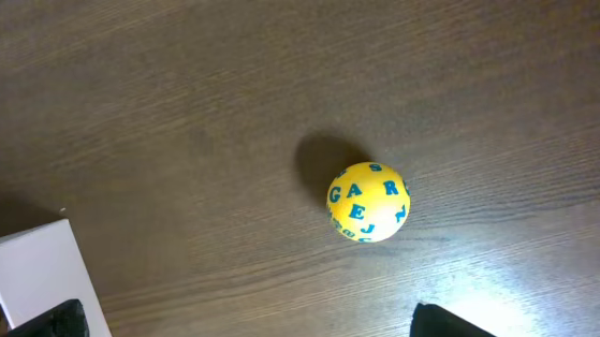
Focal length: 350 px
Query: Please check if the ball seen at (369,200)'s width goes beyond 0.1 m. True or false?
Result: False
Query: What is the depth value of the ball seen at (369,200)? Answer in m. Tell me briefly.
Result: The camera is separated from the ball seen at (369,200) by 0.261 m.
